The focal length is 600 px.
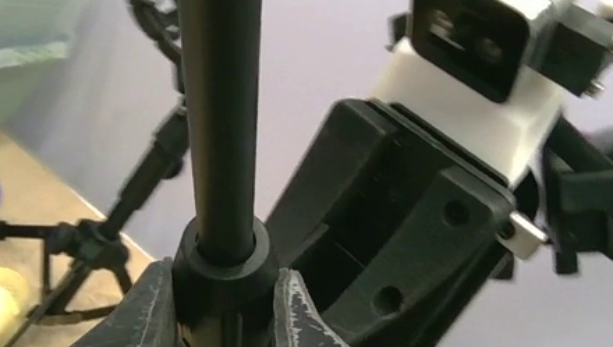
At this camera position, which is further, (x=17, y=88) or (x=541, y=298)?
(x=541, y=298)

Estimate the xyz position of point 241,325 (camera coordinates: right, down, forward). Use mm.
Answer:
(-11, 26, 101)

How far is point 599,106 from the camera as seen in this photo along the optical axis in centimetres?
53.2

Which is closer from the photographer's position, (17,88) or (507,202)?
(507,202)

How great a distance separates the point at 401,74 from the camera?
8.41 inches

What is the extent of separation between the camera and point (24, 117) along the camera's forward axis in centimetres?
63.8

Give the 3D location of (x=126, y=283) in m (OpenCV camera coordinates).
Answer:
(-0.125, 0.076, 0.406)

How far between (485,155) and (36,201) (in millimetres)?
439

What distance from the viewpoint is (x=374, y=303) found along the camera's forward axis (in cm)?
18.4

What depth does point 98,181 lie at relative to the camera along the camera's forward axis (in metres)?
0.636

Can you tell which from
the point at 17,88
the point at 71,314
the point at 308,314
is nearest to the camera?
the point at 308,314

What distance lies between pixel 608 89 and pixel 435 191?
16.29 inches

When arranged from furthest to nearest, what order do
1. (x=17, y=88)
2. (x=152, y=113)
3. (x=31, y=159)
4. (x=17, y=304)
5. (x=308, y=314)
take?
(x=152, y=113) → (x=31, y=159) → (x=17, y=88) → (x=17, y=304) → (x=308, y=314)

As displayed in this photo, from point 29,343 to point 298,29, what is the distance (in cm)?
36.2

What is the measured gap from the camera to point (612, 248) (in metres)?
0.253

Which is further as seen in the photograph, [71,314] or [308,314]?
[71,314]

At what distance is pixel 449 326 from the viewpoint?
21.7 centimetres

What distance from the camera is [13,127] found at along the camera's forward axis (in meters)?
0.640

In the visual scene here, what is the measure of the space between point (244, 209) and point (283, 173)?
0.498m

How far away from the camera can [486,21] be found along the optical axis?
17.8 centimetres

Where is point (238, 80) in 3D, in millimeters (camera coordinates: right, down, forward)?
(-10, -13, 83)

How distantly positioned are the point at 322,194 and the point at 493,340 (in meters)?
0.465

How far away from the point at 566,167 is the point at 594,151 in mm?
13
